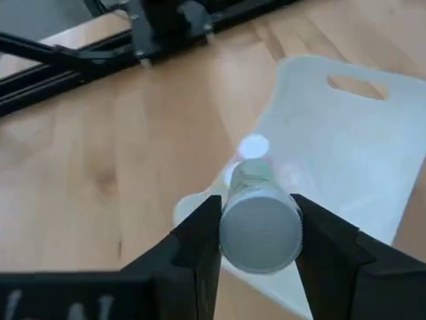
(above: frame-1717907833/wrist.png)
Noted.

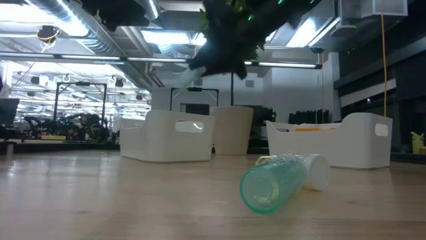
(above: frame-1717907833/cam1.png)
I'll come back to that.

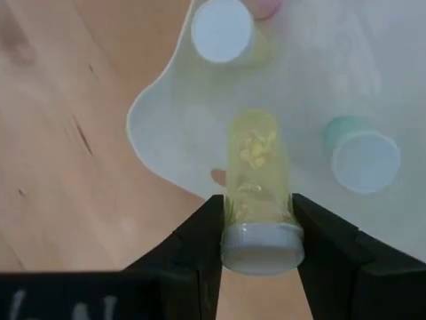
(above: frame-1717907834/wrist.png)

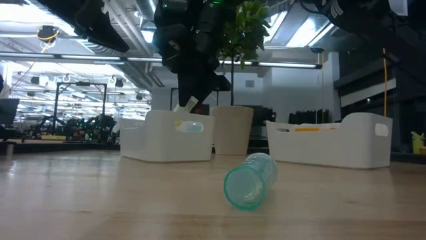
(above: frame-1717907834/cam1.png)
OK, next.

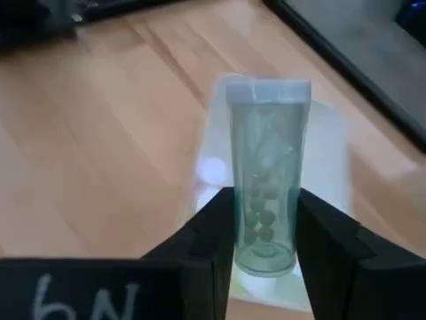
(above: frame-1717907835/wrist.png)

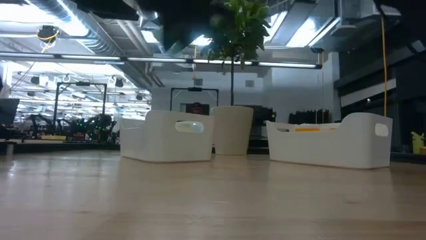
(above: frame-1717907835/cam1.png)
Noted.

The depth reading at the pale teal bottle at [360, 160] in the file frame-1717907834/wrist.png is 11.6 centimeters.
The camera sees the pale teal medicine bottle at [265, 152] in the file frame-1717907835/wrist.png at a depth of 8.8 centimeters.
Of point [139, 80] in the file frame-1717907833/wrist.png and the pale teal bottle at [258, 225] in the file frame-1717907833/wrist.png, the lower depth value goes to the pale teal bottle at [258, 225] in the file frame-1717907833/wrist.png.
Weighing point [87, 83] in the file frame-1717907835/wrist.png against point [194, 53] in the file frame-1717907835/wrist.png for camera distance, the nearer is point [87, 83] in the file frame-1717907835/wrist.png.
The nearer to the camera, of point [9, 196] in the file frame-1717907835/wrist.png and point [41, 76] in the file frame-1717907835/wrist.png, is point [9, 196] in the file frame-1717907835/wrist.png.
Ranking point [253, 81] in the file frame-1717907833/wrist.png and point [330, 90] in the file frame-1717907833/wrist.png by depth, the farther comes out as point [253, 81] in the file frame-1717907833/wrist.png.
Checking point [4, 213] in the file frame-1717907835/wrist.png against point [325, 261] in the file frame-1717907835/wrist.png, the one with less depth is point [325, 261] in the file frame-1717907835/wrist.png.
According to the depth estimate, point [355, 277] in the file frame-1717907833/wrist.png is 6.2 centimeters from the camera.
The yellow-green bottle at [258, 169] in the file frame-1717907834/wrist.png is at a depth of 10.7 centimeters.
